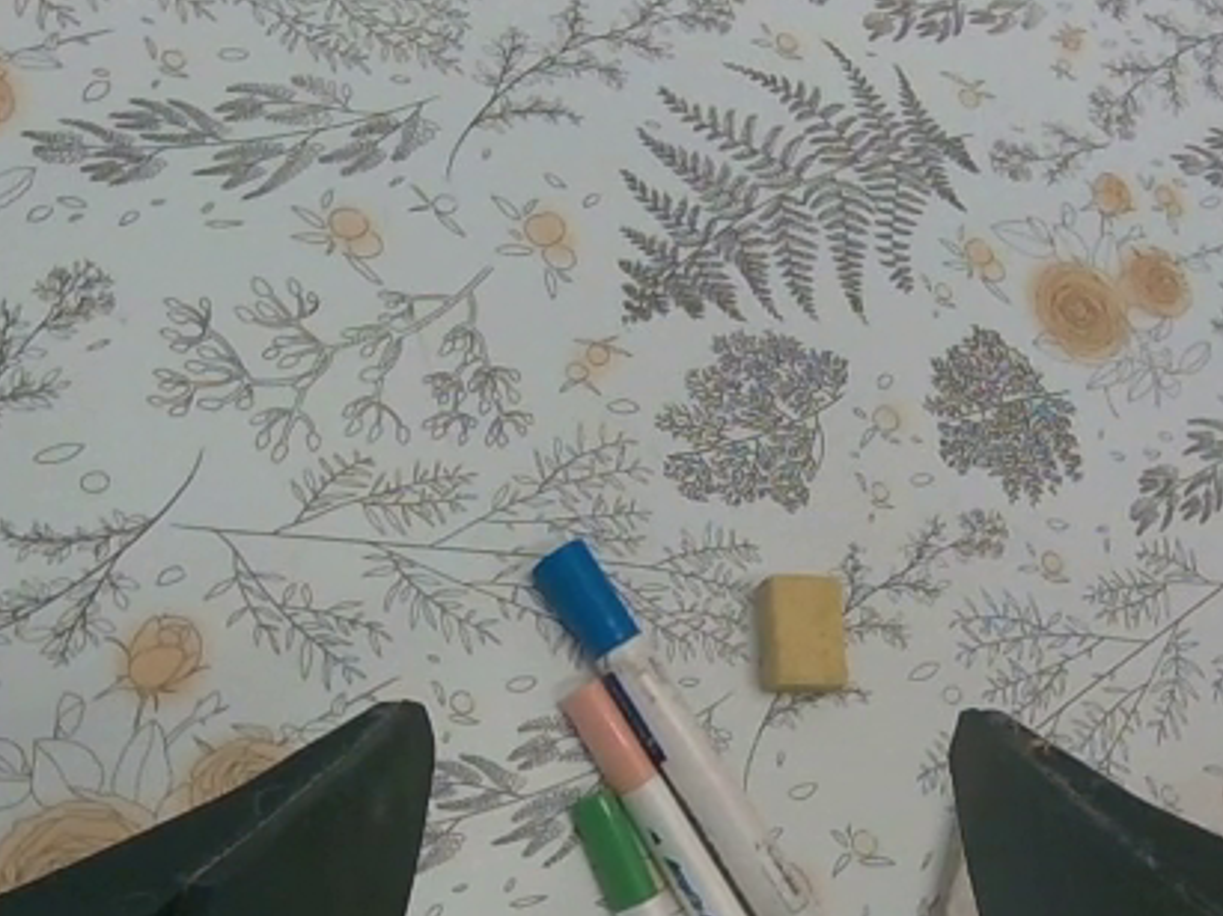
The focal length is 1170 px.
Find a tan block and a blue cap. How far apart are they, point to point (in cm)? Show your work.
Tan block: at (798, 605), depth ≈ 33.2 cm
Blue cap: at (566, 575), depth ≈ 31.1 cm
Difference in the image plane ≈ 6.4 cm
Depth difference = 33.2 - 31.1 = 2.1 cm
Distance = √(difference in the image plane² + depth difference²) = √(6.4² + 2.1²) = 6.7 cm
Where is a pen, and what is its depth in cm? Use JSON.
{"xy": [700, 887], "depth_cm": 30.3}
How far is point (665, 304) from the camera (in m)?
0.360
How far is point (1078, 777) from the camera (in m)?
0.116
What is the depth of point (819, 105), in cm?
40.3
